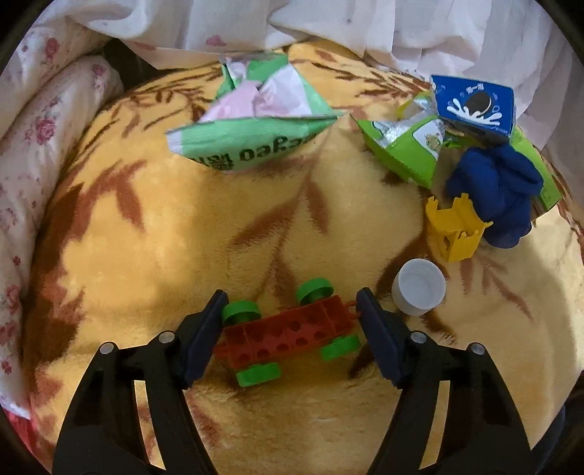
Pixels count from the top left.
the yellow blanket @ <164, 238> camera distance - 131 mm
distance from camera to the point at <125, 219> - 136 mm
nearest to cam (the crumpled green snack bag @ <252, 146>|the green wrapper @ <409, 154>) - the crumpled green snack bag
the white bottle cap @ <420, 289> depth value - 110 mm
